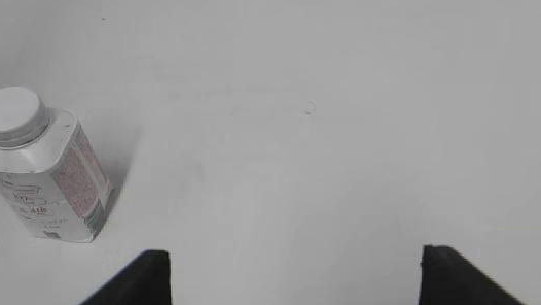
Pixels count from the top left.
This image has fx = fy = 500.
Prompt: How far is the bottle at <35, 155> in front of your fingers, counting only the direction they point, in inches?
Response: 8.2

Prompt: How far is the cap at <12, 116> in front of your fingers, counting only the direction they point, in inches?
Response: 8.0

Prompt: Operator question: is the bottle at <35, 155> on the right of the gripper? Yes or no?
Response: no

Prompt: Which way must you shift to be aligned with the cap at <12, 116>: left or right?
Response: left

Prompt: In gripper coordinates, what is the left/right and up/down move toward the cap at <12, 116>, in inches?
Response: left: 6.7 / down: 0.8

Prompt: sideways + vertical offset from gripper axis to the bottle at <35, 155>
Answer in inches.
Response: left: 6.4 / down: 1.8

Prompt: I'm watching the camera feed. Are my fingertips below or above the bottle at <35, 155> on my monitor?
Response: below

